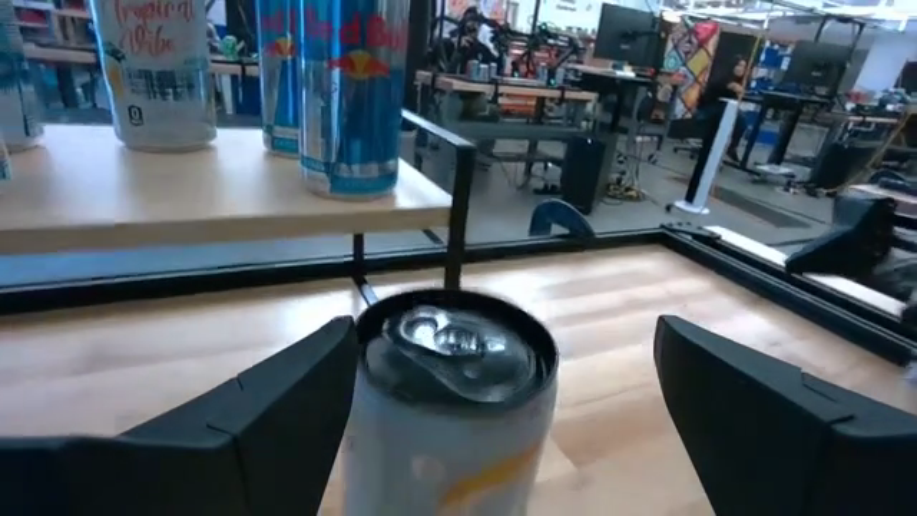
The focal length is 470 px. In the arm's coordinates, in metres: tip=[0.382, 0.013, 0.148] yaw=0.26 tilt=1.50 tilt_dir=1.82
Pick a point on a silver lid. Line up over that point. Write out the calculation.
Silver lid: pixel (457, 337)
Going straight down, the gripper lands at: (487, 415)
Gap right in the image ~ -0.008 m
Gap up in the image ~ 0.024 m
Image right, in the arm's axes = (cos(yaw), sin(yaw)) = (cos(0.26), sin(0.26)) = (0.966, 0.257)
Image up, in the arm's axes = (-sin(yaw), cos(yaw)) = (-0.257, 0.966)
Move = gap right * image right + gap up * image up = -0.008 * (0.966, 0.257) + 0.024 * (-0.257, 0.966) = (-0.014, 0.021) m
Target = tip + move = (0.382, 0.013) + (-0.014, 0.021) = (0.368, 0.034) m
Length of the move = sqrt((-0.014)**2 + 0.021**2) = 0.025 m
Lined up before the move (within 0.02 m)? 0.025 >= 0.02, so no
